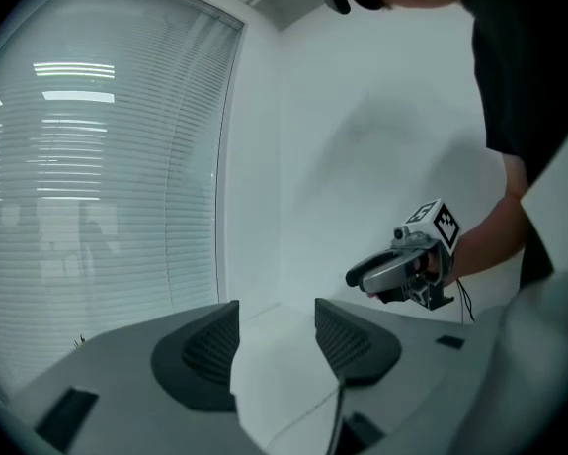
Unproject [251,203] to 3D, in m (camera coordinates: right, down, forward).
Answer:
(-0.125, -0.093, 0.557)

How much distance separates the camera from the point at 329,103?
1.637 feet

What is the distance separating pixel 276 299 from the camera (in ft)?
2.162

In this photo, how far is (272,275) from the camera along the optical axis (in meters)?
0.643

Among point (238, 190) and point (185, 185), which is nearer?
point (185, 185)

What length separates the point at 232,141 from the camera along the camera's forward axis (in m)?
0.484

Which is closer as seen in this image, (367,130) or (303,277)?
(367,130)

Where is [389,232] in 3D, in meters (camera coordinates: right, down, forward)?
(0.319, 0.017, 0.402)

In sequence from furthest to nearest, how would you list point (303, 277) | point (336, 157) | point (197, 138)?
1. point (303, 277)
2. point (336, 157)
3. point (197, 138)

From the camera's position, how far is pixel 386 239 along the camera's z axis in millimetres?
407

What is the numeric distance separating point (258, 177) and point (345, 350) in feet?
1.965

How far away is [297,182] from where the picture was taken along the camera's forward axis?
24.51 inches

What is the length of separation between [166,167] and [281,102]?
2.247 ft

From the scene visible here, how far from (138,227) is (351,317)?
0.472 meters

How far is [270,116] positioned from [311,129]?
0.229 meters

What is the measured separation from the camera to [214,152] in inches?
17.61

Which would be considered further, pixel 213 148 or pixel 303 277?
pixel 303 277

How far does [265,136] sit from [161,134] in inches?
16.60

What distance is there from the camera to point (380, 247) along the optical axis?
1.375ft

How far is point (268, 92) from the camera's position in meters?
0.606

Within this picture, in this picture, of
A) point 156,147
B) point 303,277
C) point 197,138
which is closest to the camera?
point 156,147

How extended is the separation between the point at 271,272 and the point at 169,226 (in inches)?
17.29

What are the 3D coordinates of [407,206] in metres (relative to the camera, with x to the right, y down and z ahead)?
(0.359, -0.060, 0.366)
